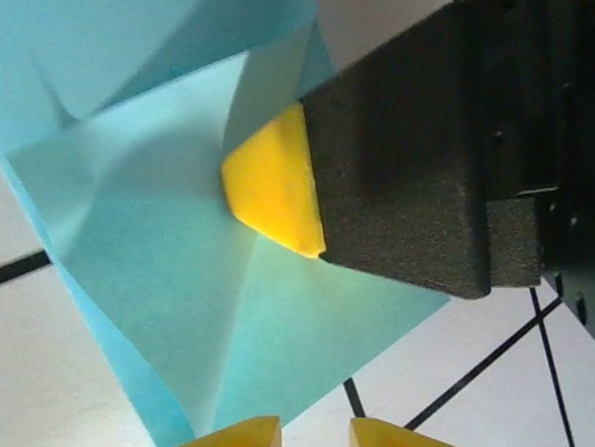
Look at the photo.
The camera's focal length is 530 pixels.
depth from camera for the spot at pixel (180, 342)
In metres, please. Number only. 0.136
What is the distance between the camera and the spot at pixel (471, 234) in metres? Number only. 0.104
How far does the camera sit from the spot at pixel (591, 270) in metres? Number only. 0.090
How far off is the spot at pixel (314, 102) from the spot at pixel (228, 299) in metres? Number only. 0.061
